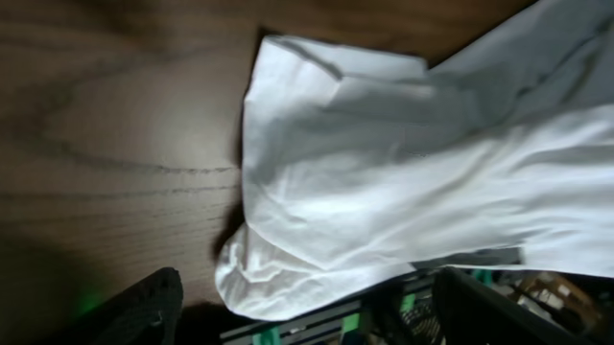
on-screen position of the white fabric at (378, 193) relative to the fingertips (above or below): above
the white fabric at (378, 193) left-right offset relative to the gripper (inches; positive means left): -1.6
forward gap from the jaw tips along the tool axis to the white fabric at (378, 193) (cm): 8.6
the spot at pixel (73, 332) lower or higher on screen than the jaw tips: lower
